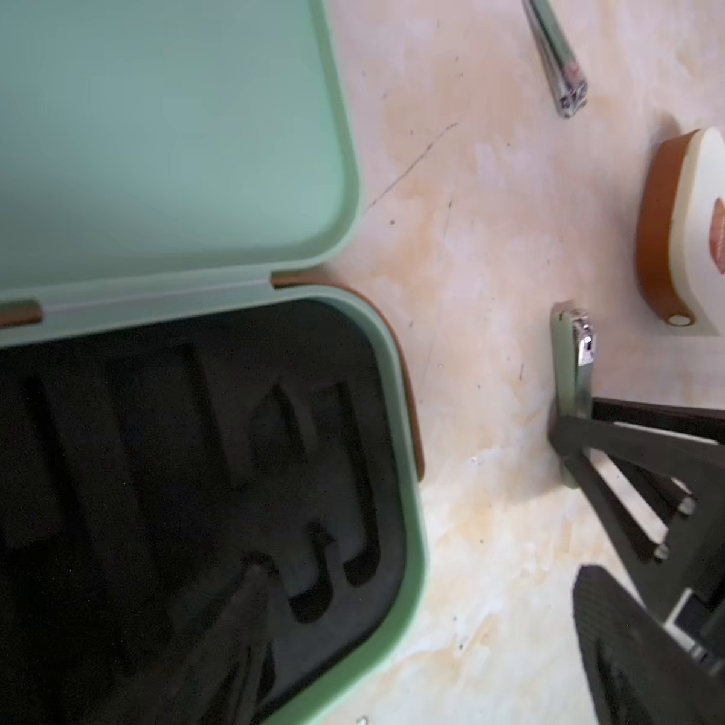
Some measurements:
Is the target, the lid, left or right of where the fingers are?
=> Left.
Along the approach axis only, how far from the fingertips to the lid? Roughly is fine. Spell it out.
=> Three centimetres.
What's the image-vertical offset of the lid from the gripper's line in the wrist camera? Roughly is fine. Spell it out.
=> Up: nine centimetres.
